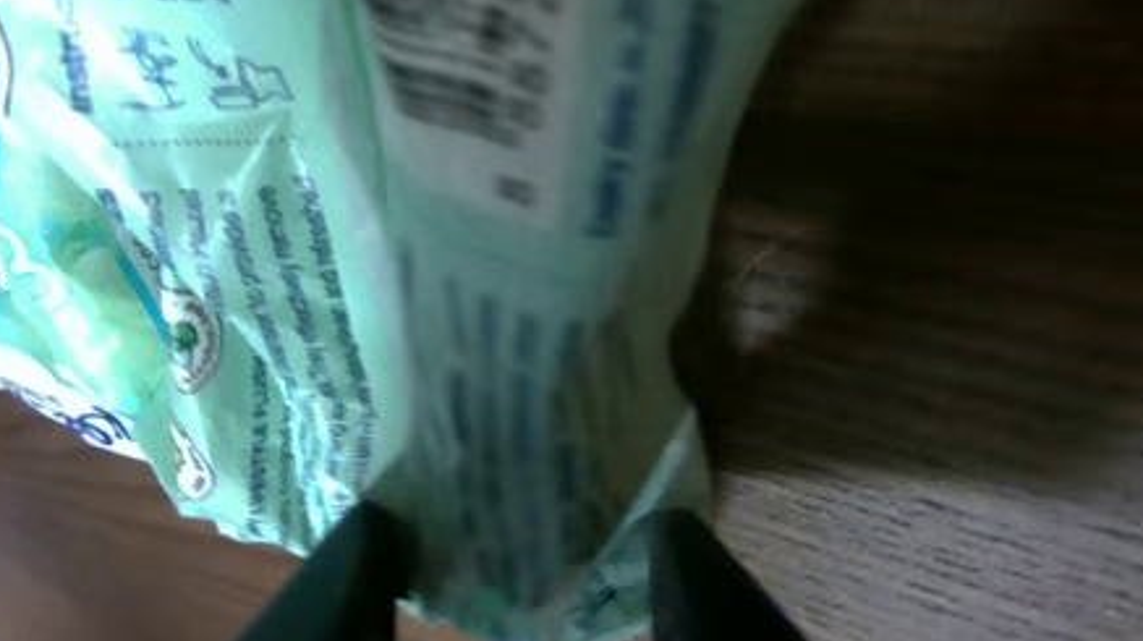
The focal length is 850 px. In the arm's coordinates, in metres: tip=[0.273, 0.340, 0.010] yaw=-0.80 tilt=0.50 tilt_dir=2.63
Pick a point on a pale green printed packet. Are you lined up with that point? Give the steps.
Pale green printed packet: at (283, 58)
Spot straight below the gripper: (545, 549)
Error right in the picture ≈ -0.027 m
Error up in the picture ≈ 0.053 m
Picture right, in the arm's axes = (cos(yaw), sin(yaw)) = (cos(-0.80), sin(-0.80)) = (0.697, -0.717)
Picture up, in the arm's axes = (-sin(yaw), cos(yaw)) = (0.717, 0.697)
Move = error right · picture right + error up · picture up = -0.027 · (0.697, -0.717) + 0.053 · (0.717, 0.697) = (0.019, 0.056) m
Goal = tip + move = (0.273, 0.340) + (0.019, 0.056) = (0.292, 0.396) m
Distance to move = √(0.019² + 0.056²) = 0.059 m
Lined up (within 0.02 m)? 0.059 ≥ 0.02, so no
